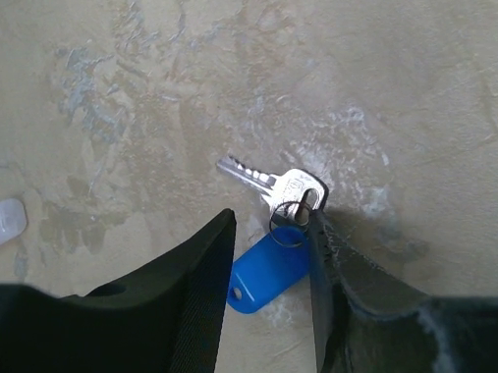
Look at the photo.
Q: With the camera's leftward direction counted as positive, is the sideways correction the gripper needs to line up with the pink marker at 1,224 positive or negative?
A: Positive.
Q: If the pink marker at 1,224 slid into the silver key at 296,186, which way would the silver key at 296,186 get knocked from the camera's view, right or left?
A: Right.
